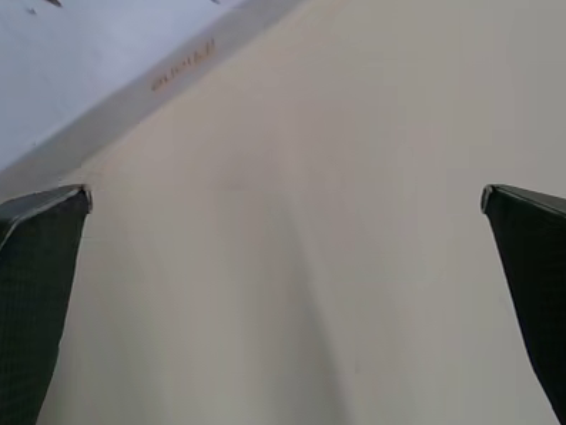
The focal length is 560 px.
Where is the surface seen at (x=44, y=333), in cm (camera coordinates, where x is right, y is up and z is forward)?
(-3.3, -1.7, 7.9)

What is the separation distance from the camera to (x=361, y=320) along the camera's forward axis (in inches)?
7.01

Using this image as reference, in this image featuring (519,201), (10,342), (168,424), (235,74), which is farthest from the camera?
(235,74)

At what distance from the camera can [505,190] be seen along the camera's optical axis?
9.9cm

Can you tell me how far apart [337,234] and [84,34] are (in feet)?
0.395

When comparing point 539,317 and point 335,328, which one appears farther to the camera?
point 335,328

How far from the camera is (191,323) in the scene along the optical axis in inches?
6.80

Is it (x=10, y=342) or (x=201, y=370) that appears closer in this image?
(x=10, y=342)

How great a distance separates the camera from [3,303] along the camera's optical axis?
6.6 centimetres

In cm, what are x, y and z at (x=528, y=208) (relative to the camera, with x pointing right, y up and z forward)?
(3.8, 0.1, 8.9)

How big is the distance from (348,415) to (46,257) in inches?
4.48

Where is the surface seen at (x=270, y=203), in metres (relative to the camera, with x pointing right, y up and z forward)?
(-0.005, 0.003, 0.194)

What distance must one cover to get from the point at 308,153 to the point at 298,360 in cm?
7.3

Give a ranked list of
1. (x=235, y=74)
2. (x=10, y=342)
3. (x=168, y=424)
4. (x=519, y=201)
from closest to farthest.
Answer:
(x=10, y=342), (x=519, y=201), (x=168, y=424), (x=235, y=74)

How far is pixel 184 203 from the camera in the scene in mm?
190

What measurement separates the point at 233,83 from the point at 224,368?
4.17 inches

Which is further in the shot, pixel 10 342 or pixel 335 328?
pixel 335 328

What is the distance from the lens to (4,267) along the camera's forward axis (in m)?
0.067

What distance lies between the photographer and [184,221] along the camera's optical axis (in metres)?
0.187

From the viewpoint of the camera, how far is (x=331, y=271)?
0.605 feet

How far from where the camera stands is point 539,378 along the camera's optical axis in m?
0.088

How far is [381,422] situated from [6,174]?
0.129 m

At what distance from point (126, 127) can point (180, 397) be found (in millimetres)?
91
